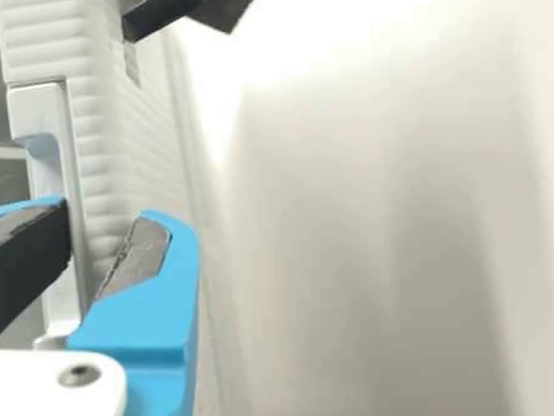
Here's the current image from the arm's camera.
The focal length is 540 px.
**Question:** Of the two, the surface at column 446, row 114 and the surface at column 46, row 62, which one is farther back?
**Answer:** the surface at column 446, row 114

**Question:** What distance is there between the surface at column 446, row 114 and the surface at column 291, row 359 in cm?
**Answer:** around 17.7 cm

**Question:** Work out how far the surface at column 291, row 359 is from the camera's viewpoint. I need it in cm.
**Answer:** around 34.5 cm

**Question:** How far does the camera sit from the surface at column 491, row 61 in cm?
**Answer:** around 30.8 cm

**Question:** For the log: distance between the surface at column 491, row 61 and the surface at column 46, row 62 in cm?
**Answer:** around 25.3 cm

